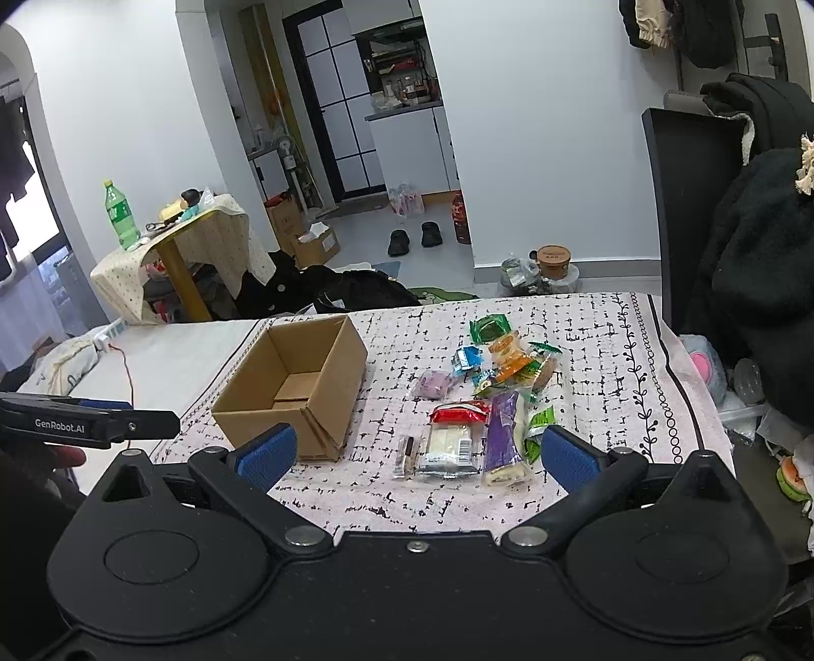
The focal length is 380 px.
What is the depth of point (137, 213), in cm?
147.2
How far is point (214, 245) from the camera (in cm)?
138.2
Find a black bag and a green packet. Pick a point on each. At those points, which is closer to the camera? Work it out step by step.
Black bag: pixel (357, 290), depth ~ 141.3 cm
Green packet: pixel (493, 327), depth ~ 56.9 cm
Comparison: 56.9 < 141.3
Closer: green packet
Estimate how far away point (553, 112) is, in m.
1.16
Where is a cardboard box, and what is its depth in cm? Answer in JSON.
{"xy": [300, 375], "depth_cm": 63.0}
